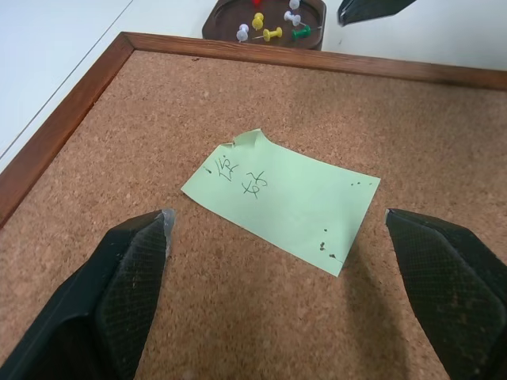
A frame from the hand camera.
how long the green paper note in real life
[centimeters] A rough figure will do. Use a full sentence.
Based on the photo, the length of the green paper note is estimated at 8 centimetres.
